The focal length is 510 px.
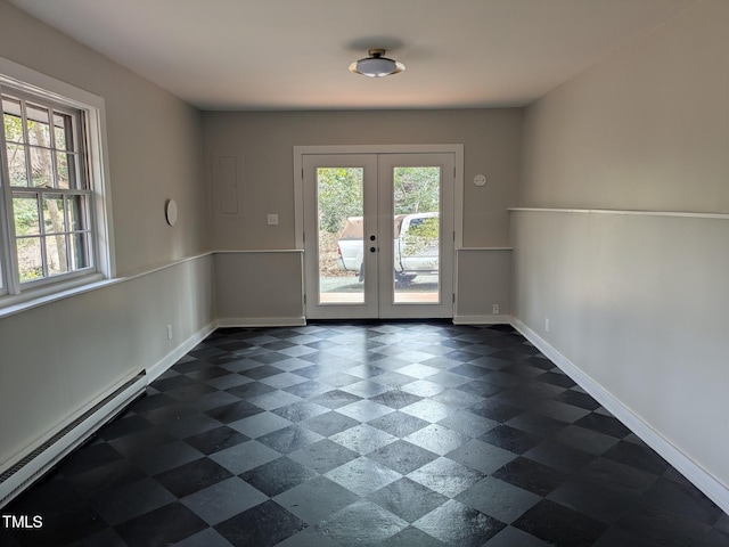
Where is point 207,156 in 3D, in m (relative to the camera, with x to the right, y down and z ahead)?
(-1.67, -1.24, 5.48)

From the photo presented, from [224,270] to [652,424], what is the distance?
4.25m

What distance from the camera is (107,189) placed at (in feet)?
11.1

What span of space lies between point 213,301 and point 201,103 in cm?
204

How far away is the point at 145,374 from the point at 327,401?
1328 mm

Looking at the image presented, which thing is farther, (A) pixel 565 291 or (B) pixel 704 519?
(A) pixel 565 291

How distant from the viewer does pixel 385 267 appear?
569 cm

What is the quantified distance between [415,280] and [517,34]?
311 cm

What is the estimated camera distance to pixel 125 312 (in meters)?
3.54

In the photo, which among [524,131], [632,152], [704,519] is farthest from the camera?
[524,131]

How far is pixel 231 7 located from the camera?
2582mm

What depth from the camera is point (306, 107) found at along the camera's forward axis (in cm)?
523

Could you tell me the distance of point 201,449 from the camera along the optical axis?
282 centimetres

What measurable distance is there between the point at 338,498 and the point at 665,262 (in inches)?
80.7

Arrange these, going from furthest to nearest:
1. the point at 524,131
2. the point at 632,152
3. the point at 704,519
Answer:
the point at 524,131 → the point at 632,152 → the point at 704,519

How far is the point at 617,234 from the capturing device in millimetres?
3211

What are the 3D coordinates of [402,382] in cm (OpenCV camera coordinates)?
(28, 81, 384)

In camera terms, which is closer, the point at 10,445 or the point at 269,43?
the point at 10,445

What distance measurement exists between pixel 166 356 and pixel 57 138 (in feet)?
6.19

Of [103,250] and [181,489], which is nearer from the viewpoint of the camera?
[181,489]

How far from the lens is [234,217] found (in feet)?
18.4

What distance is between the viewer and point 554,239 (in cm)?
429

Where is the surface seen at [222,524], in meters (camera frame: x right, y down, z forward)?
(-0.60, 1.06, 2.16)
